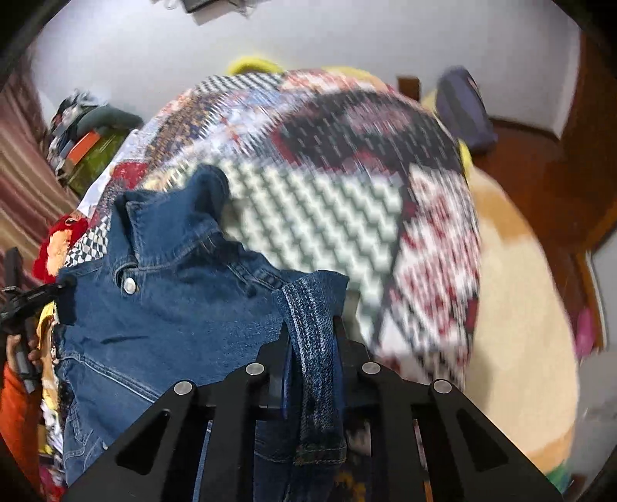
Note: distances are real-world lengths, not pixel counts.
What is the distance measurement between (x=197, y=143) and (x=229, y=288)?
0.874 ft

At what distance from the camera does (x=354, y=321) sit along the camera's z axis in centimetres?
16.1

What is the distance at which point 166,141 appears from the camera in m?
0.406

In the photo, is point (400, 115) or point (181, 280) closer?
point (181, 280)

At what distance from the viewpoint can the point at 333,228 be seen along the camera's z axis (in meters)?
0.204

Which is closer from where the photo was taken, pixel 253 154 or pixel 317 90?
pixel 253 154

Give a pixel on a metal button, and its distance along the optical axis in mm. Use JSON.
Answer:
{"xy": [129, 286], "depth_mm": 192}

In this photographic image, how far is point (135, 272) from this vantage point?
0.640 feet

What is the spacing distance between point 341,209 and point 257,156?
0.411 feet

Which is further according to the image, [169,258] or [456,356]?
[169,258]

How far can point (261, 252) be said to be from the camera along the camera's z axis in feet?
0.674

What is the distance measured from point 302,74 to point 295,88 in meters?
0.073

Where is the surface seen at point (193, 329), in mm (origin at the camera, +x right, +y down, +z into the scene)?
(-94, 55, 169)

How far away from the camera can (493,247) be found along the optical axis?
0.499ft

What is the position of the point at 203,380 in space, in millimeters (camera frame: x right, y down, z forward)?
(-80, 89, 148)

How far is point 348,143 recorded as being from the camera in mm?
253

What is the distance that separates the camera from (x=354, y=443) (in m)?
0.122

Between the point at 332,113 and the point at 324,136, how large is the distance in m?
0.066

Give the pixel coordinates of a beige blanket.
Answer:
(517, 309)
